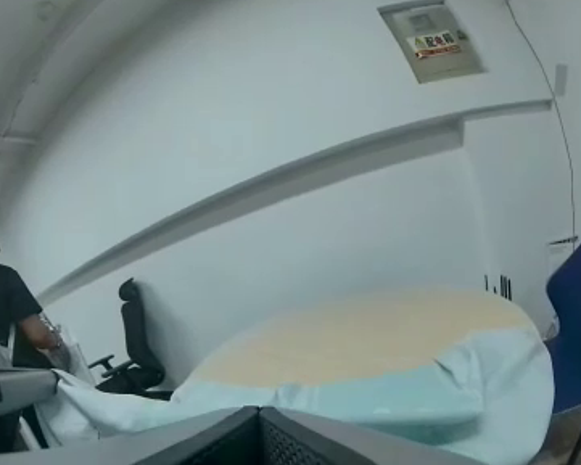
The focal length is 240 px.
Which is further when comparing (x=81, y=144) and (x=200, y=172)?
(x=81, y=144)

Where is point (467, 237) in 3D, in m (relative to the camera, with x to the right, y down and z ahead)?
(1.001, -0.010, 1.243)

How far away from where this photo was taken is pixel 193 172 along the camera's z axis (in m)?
1.402

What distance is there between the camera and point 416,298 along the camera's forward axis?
78.7 cm

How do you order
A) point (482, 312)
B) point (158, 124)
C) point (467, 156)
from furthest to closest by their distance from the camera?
point (158, 124), point (467, 156), point (482, 312)

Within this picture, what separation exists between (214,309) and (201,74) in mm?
1533

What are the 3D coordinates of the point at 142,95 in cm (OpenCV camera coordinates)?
(-98.6, -99.7, 146.1)

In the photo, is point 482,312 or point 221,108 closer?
point 482,312

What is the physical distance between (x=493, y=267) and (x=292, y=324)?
3.925 ft

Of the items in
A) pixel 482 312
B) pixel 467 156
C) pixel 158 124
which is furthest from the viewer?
pixel 158 124

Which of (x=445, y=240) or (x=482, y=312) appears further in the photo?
(x=445, y=240)

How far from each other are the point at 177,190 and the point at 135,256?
723 mm

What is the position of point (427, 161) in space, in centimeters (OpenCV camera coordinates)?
(75.4, -41.2, 128.6)

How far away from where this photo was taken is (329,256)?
1403 mm

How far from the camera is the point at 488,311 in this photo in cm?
52.3

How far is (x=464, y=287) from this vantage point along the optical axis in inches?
48.99

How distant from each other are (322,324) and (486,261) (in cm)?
111.4

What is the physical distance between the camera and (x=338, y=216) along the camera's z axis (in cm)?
138.9

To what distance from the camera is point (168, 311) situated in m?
1.641

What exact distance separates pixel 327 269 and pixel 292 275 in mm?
217

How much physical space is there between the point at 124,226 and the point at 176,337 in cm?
93.3

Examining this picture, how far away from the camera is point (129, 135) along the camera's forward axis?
1.493m

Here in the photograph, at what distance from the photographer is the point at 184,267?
5.247 feet
